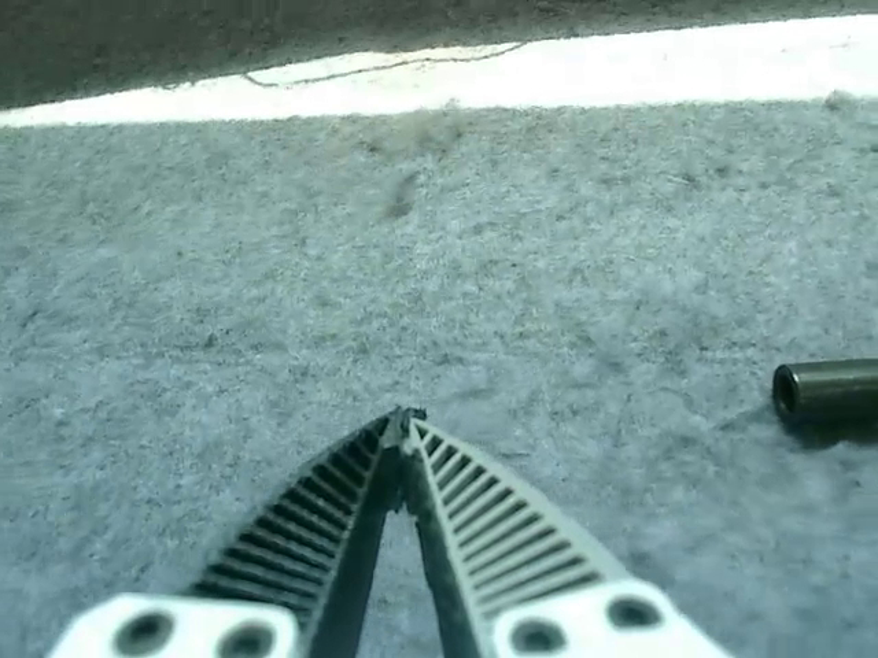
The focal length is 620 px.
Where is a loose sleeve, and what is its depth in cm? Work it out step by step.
Location: (826, 391)
Endpoints: (823, 361), (828, 429)
Size in the image = √((828 − 823)² + (429 − 361)²) = 68 px
Physical size ≈ 2.1 cm
Depth = focal length × physical size ÷ size in the image = 620 × 2.1 ÷ 68 = 19.1 cm
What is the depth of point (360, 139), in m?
0.302
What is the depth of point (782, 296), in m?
0.214
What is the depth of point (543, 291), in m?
0.231
